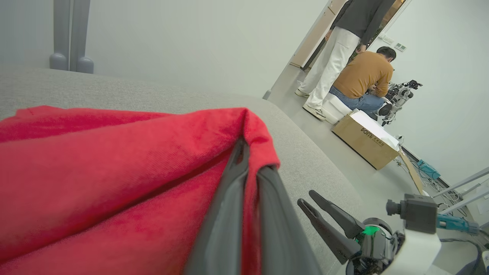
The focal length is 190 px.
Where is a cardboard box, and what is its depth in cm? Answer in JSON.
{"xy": [365, 139], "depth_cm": 180.8}
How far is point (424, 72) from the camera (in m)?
2.886
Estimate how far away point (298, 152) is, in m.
0.496
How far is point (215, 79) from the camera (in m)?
0.927
